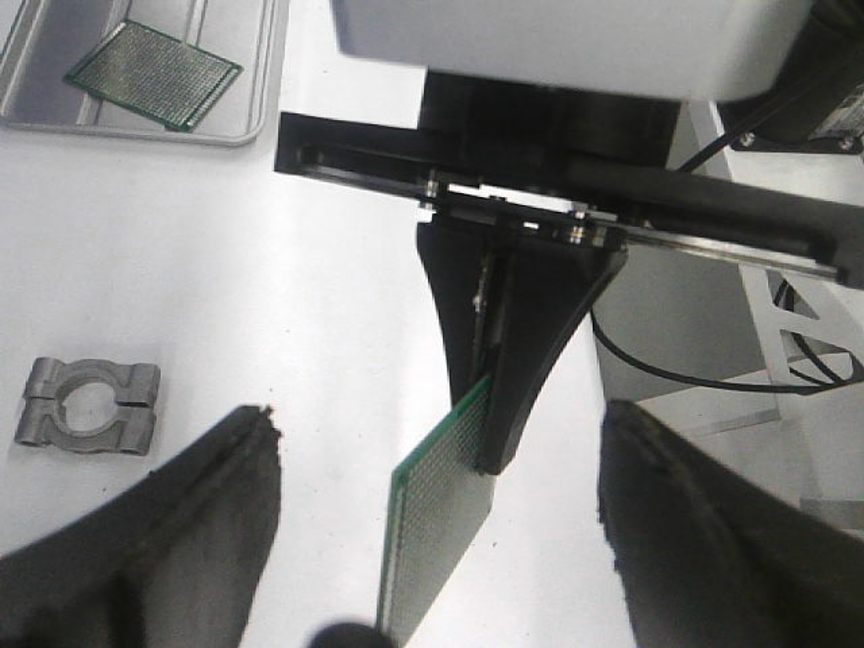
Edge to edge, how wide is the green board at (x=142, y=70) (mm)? 80 millimetres.
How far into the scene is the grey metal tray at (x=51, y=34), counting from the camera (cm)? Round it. 40 centimetres.
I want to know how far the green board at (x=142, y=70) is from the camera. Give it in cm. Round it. 40 centimetres.
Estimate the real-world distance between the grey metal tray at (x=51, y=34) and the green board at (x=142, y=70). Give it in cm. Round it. 6 centimetres.
